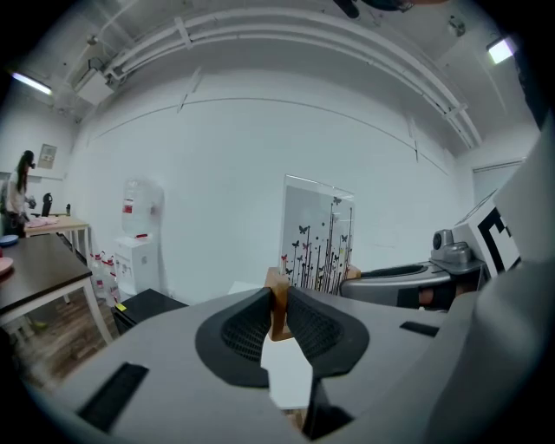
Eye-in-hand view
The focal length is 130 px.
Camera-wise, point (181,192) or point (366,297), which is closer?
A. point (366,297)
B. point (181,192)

A

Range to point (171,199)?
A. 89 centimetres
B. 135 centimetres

A

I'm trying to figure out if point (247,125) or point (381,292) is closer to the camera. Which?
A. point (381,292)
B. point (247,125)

A

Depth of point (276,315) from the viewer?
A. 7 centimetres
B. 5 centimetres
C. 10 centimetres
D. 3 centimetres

C

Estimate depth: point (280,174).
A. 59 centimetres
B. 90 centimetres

B

